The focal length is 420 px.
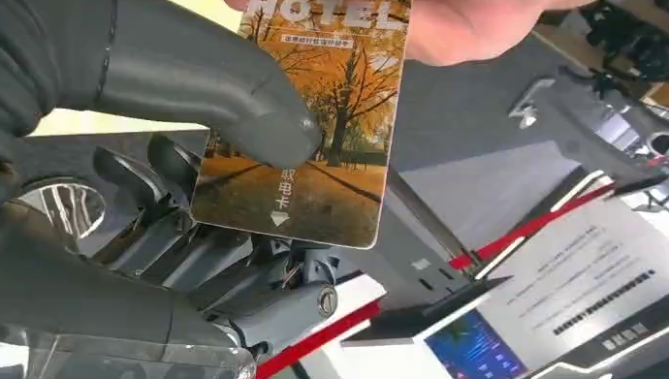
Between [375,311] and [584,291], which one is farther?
[584,291]

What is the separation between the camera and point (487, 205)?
4.963m

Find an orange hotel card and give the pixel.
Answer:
[322, 118]

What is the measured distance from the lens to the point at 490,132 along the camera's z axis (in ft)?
10.814

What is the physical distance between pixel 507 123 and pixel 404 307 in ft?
8.391

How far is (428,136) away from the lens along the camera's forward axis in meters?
2.727

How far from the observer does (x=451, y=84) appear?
2418 millimetres

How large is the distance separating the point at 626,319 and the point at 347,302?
3574mm

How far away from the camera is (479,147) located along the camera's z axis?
342.7cm

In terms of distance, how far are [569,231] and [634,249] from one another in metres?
0.676

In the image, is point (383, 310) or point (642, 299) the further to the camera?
point (642, 299)

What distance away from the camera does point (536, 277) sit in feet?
18.939

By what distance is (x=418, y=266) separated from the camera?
1.280 meters

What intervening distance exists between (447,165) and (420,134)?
757 mm

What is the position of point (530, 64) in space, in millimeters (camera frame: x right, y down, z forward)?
(1265, -807, 2830)

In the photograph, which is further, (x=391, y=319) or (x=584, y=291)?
(x=584, y=291)

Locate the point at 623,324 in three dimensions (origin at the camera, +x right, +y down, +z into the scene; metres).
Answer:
(3.354, 1.573, 4.992)

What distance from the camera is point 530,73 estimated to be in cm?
293.3
